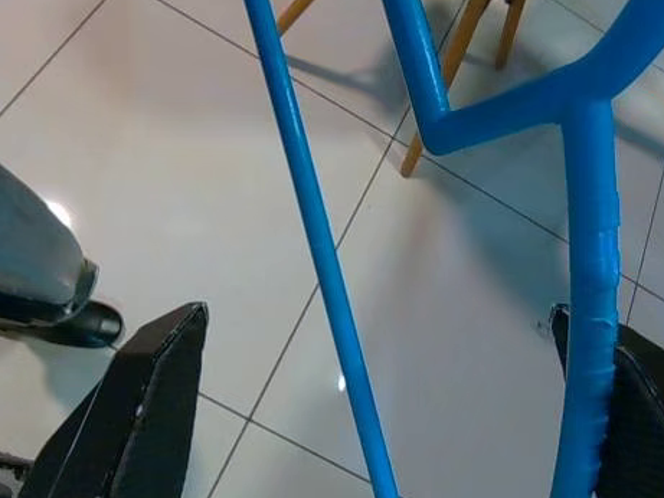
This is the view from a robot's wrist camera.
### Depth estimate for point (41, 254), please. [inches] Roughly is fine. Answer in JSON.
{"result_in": 18}

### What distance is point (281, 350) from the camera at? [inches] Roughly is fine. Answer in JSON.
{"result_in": 34}

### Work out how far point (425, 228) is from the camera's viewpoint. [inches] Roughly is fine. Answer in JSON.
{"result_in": 38}

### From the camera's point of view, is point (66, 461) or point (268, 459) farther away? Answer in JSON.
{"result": "point (268, 459)"}

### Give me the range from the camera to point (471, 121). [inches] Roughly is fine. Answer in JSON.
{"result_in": 4}

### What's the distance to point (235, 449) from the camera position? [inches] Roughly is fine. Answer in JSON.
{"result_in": 32}

